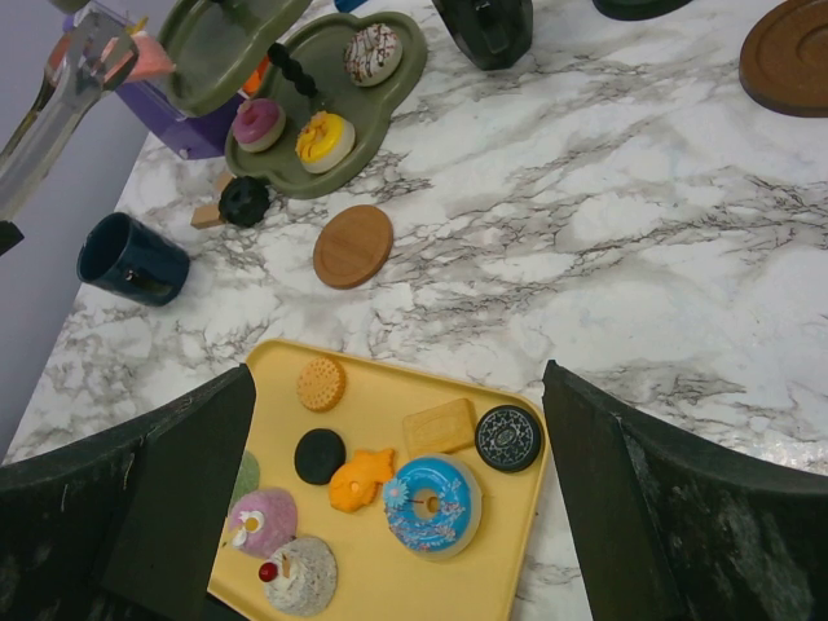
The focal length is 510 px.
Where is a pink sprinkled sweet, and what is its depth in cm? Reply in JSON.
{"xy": [260, 119], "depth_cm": 61.0}
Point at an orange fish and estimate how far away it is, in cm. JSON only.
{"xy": [355, 484], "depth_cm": 39.0}
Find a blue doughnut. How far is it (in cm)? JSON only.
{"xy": [423, 529], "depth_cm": 33.6}
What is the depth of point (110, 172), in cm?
79.7
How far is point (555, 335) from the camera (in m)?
0.378
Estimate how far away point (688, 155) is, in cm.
38.1
